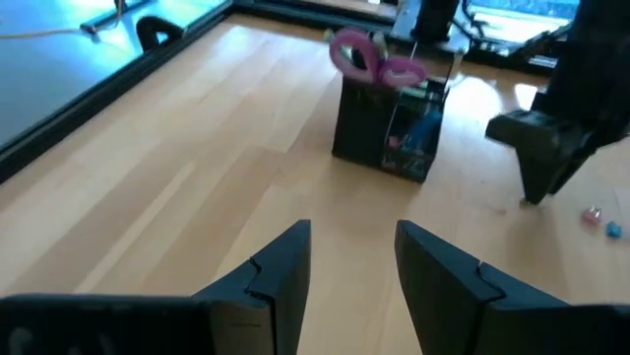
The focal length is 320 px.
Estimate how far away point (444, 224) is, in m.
0.308
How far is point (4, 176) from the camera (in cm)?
30.6
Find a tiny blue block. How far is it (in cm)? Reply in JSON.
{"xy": [613, 228], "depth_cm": 31.1}
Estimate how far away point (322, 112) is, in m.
0.412
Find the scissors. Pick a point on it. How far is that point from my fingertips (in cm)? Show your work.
Where the fingertips would meet: pixel (347, 236), depth ≈ 11.0 cm
Scissors: pixel (397, 72), depth ≈ 24.8 cm
Ahead = object depth - fingertip depth = 24.8 - 11.0 = 13.8 cm
Right of the fingertips ≈ 5.2 cm
Down from the fingertips ≈ -10.3 cm
Distance = √(ahead² + right² + down²) = √(13.8² + 5.2² + (-10.3)²) = 18.0 cm
